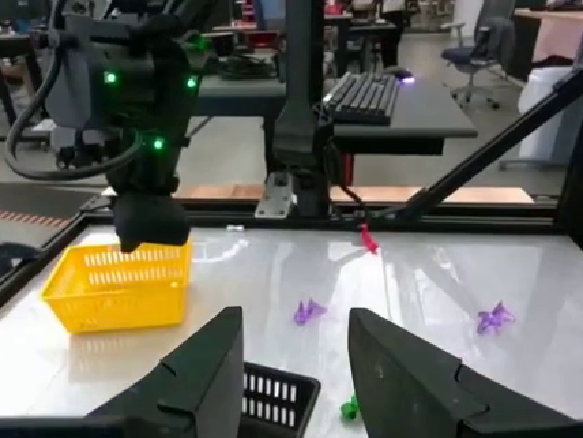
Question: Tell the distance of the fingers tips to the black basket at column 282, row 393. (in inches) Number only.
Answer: 10.1

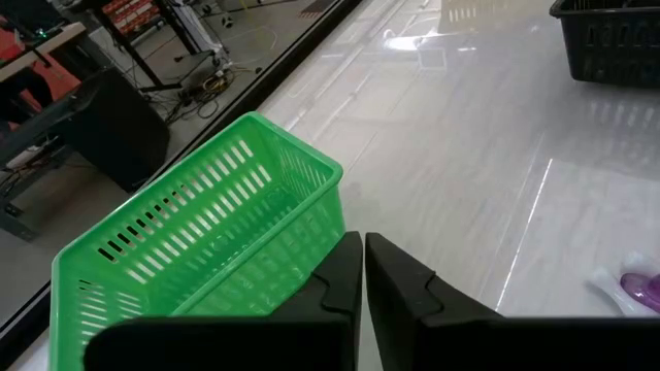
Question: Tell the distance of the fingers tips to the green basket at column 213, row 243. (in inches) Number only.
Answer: 6.5

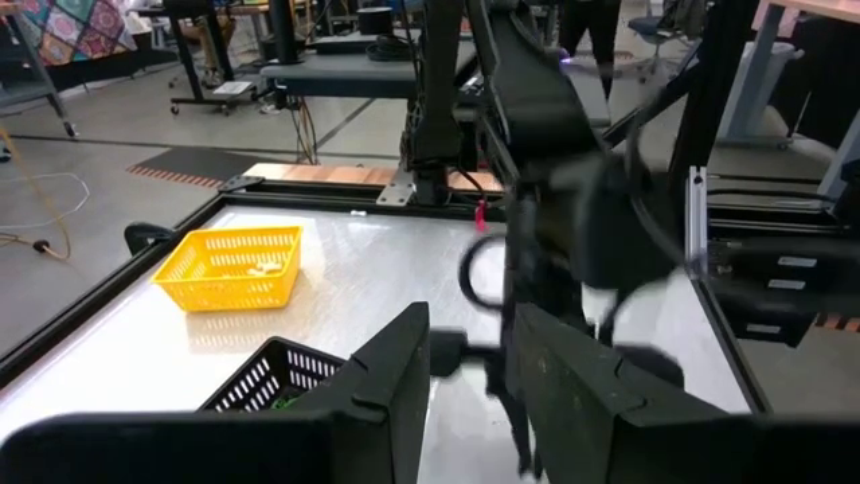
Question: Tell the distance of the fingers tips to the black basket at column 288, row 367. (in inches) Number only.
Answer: 13.9

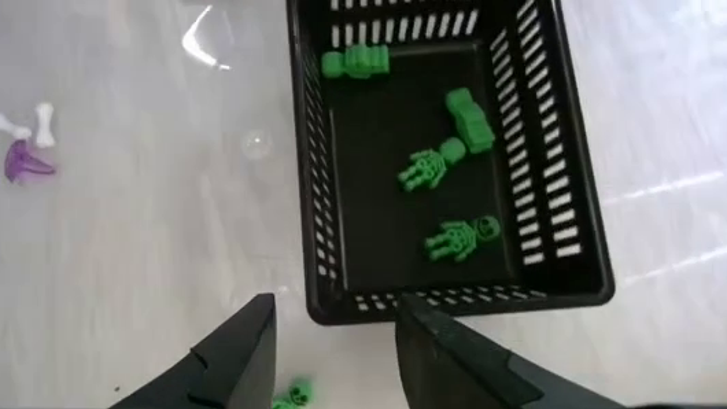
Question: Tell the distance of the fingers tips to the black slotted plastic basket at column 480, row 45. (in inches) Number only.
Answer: 7.4

